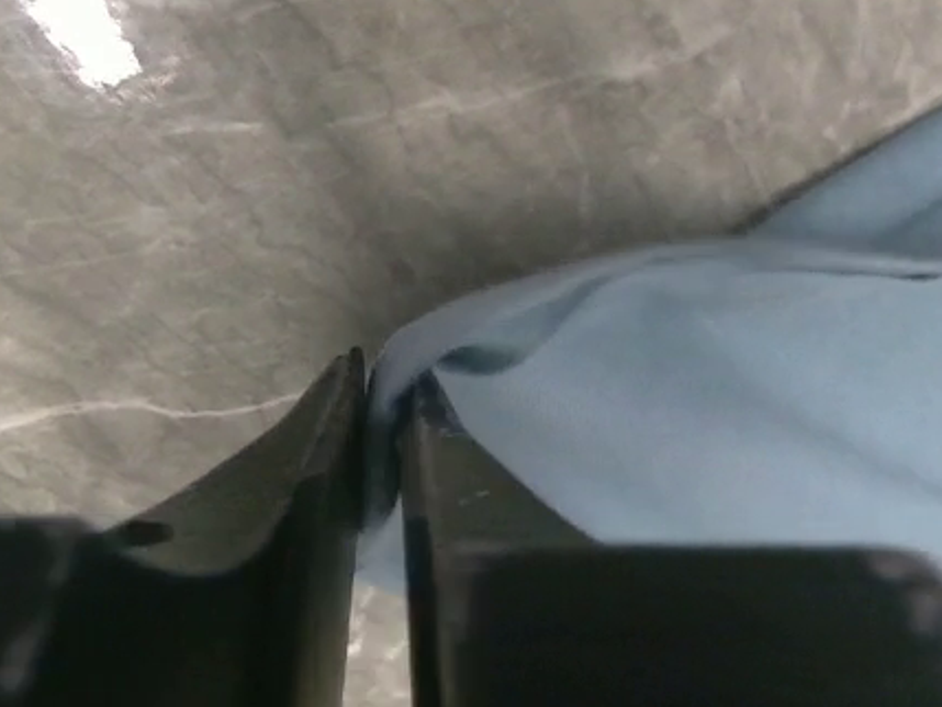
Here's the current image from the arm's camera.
**What lateral correction lines the TCP up with the blue-grey t-shirt at <815, 402>?**
right 4.4 inches

**How far in front of the end effector tip, along its axis, is the blue-grey t-shirt at <815, 402>?**
about 1.5 inches

